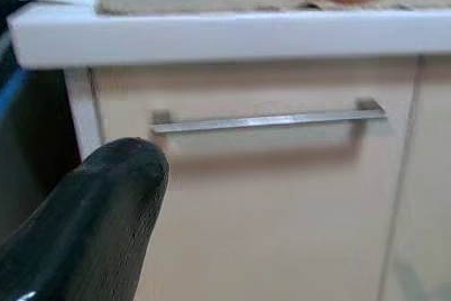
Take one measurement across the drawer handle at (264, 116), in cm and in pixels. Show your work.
Actual size ≈ 21.4 cm
Edges: (151, 123), (384, 110)
Size in the image = sqrt((384 - 151)^2 + (123 - 110)^2) = 233 px
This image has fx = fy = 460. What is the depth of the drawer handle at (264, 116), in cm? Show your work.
Depth = focal length * actual size / size in the image = 460 * 21.4 / 233 = 42.2 cm
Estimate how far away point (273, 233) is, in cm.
48.9
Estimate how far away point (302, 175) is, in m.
0.462
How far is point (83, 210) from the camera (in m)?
0.068
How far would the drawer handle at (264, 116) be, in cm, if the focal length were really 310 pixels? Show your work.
Depth = focal length * actual size / size in the image = 310 * 21.4 / 233 = 28.5 cm
